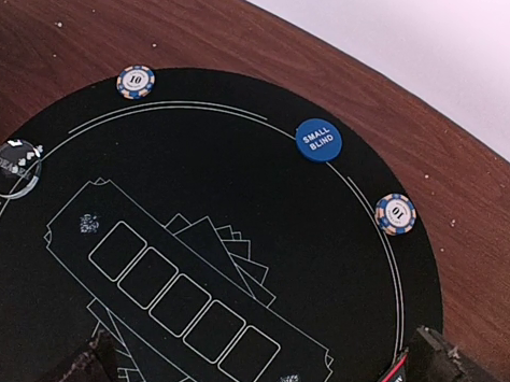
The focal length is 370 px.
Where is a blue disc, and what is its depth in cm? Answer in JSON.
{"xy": [317, 138], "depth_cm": 36.5}
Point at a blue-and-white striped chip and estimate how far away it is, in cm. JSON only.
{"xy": [133, 82], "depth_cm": 36.0}
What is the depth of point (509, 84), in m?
0.34
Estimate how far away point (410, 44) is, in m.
0.38
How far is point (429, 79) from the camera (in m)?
0.40
